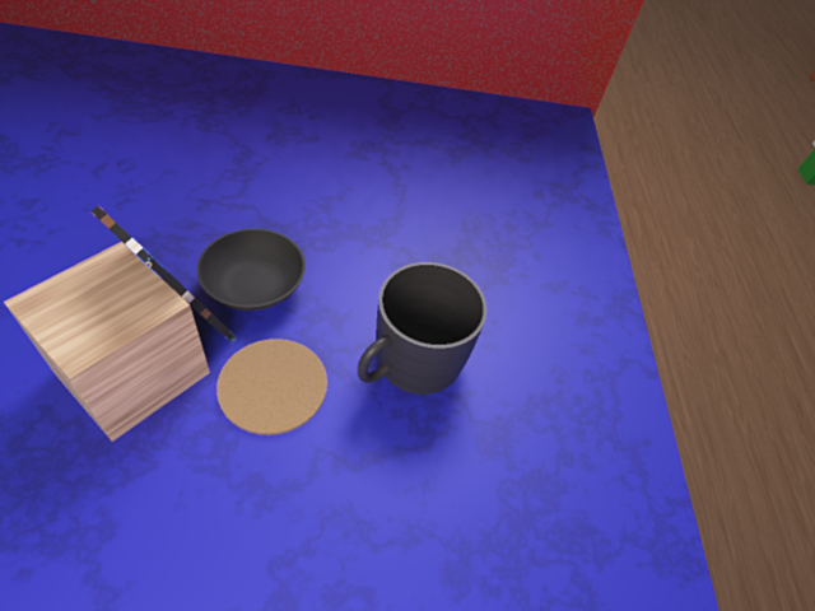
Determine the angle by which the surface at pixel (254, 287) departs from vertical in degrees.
90

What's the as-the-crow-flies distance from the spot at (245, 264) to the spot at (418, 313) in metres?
0.199

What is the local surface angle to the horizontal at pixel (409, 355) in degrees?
89

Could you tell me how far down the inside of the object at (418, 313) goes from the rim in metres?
0.087

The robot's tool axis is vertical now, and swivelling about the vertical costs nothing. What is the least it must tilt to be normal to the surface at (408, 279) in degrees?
89

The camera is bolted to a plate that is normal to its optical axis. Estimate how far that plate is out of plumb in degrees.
51

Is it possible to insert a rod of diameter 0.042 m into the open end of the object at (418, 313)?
yes

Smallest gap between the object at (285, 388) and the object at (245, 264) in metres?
0.031

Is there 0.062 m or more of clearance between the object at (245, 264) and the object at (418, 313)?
yes

